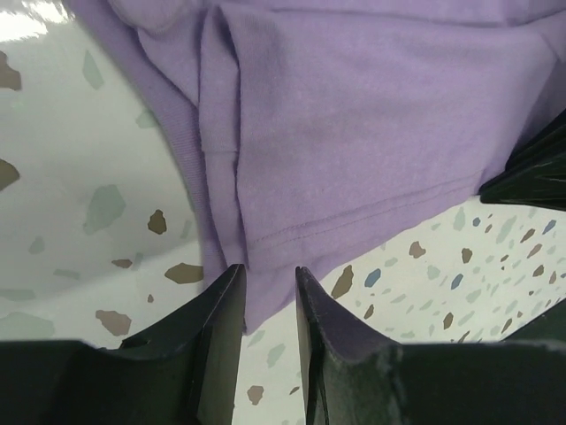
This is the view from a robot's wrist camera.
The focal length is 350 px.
**Robot, is the purple cloth at pixel <352, 119> under 4 cm from your finger tips? Answer in JSON.**
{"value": false}

